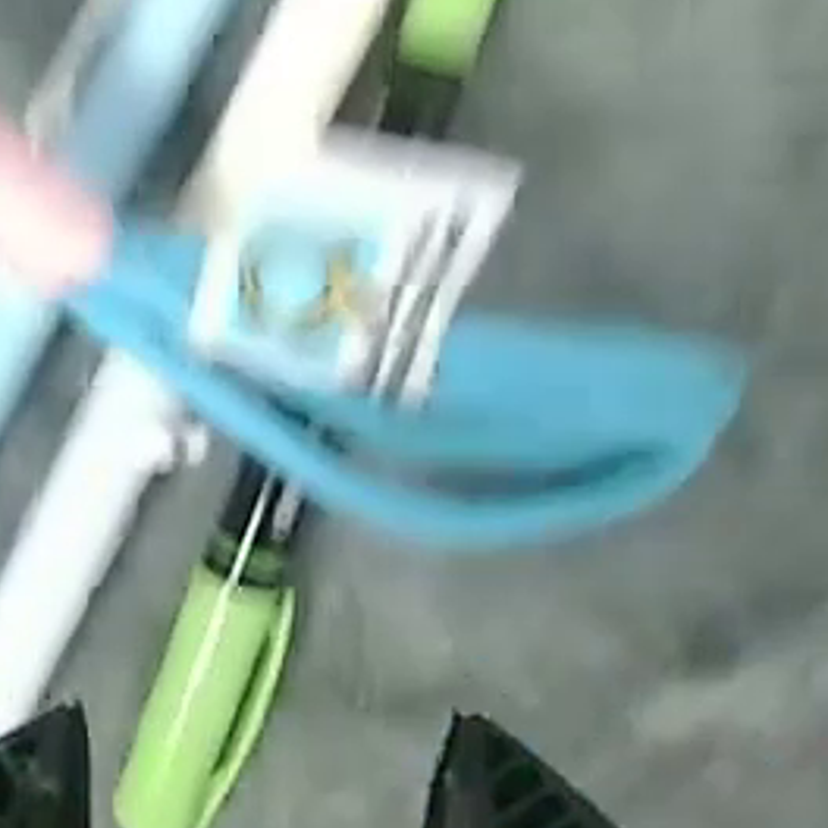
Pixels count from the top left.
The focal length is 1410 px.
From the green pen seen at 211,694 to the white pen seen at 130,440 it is 1.4 inches.
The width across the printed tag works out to 1.1 inches.
